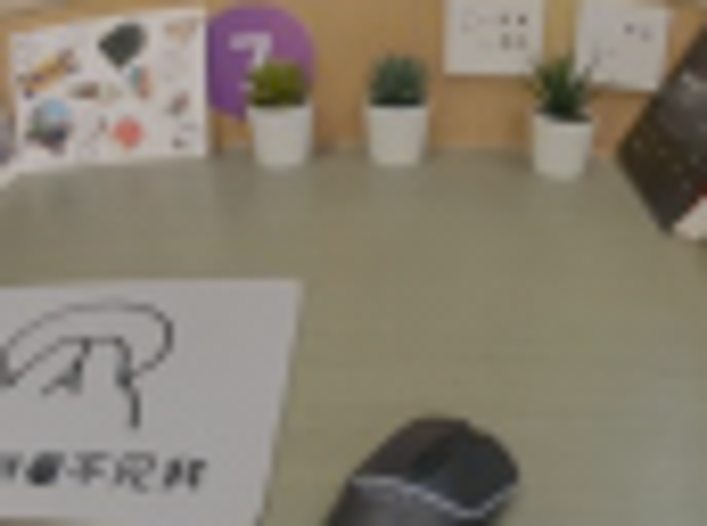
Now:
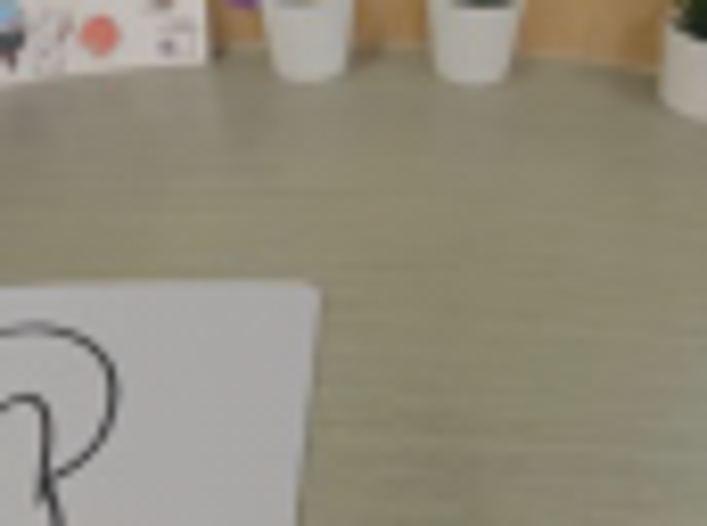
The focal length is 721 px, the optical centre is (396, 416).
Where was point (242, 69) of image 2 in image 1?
[233, 160]
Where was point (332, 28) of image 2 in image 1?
[298, 129]
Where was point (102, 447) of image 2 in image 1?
[164, 360]
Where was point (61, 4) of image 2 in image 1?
[99, 107]
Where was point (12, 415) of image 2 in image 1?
[99, 346]
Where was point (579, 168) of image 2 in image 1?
[467, 212]
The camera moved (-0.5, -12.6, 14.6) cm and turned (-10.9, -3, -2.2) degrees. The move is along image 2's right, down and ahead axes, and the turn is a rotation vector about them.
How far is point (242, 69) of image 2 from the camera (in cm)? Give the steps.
Match in image 1: (233, 160)
Lens distortion: too large to triangulate
Depth ≈ 42.9 cm
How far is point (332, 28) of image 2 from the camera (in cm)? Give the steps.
Match in image 1: (298, 129)
Lens distortion: too large to triangulate
Depth ≈ 38.3 cm
